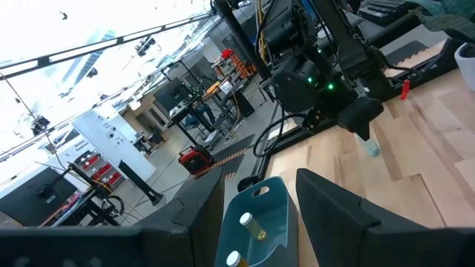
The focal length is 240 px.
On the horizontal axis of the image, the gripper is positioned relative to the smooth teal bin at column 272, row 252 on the left.
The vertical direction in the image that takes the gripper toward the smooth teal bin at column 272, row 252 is down.
